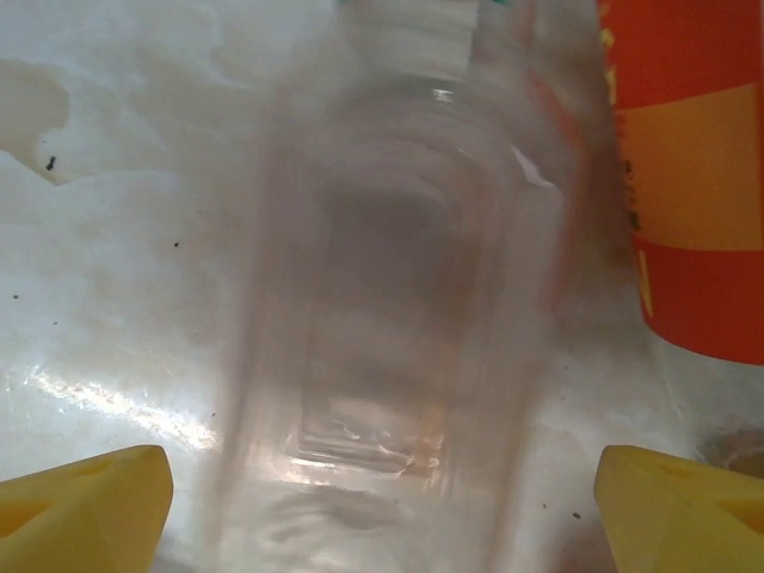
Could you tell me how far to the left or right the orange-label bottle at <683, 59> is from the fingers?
right 4.8 cm
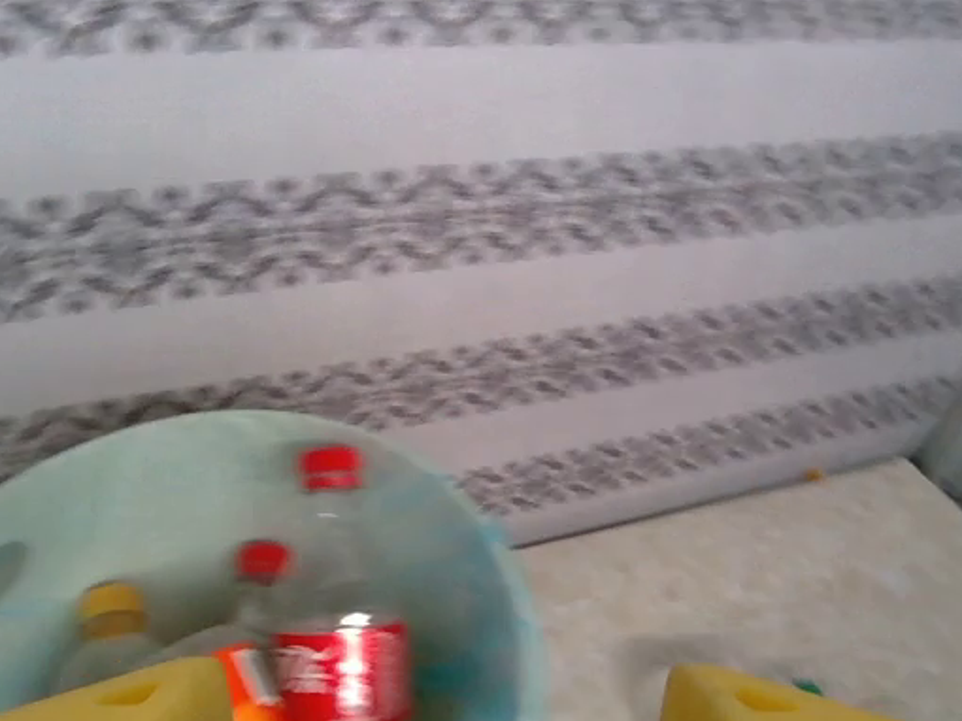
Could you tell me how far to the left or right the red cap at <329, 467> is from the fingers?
left 5.6 cm
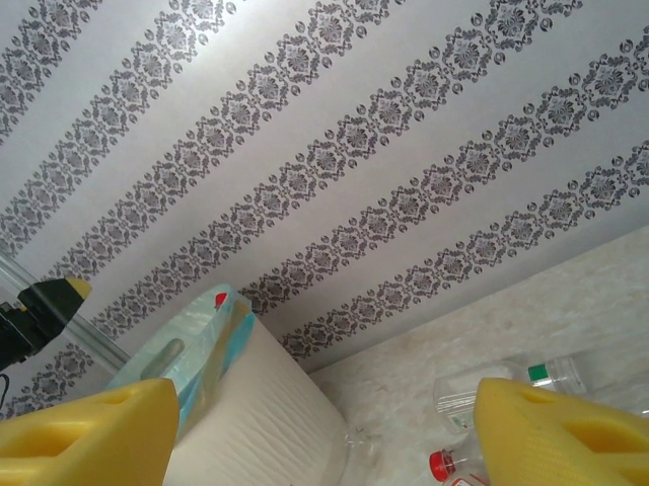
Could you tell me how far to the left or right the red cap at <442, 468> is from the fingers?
right 12.9 cm
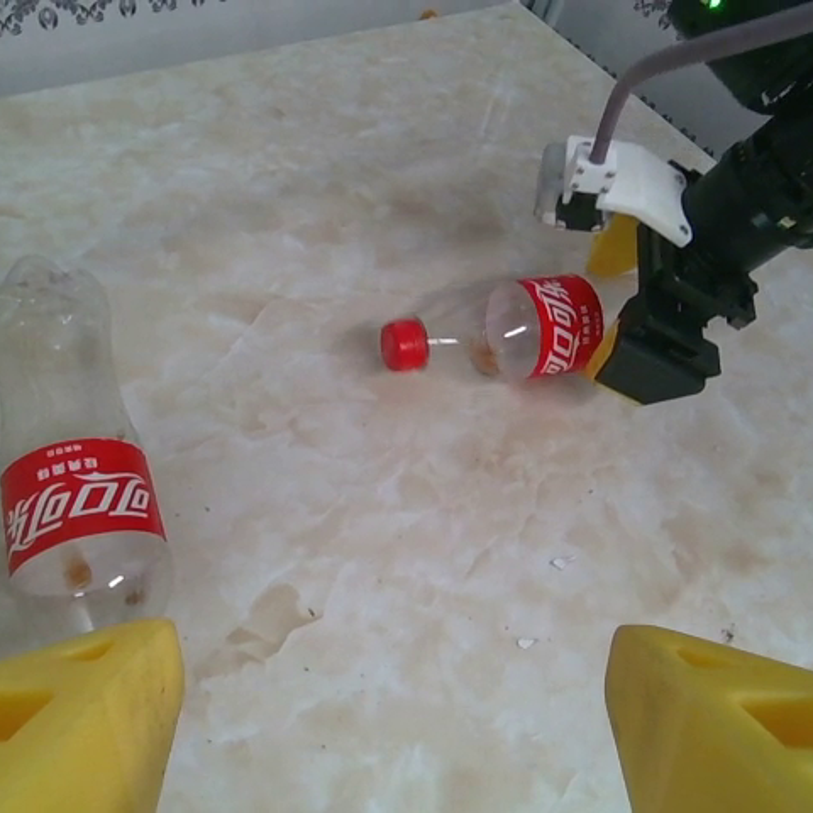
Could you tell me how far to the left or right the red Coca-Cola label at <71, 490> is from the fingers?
left 13.1 cm
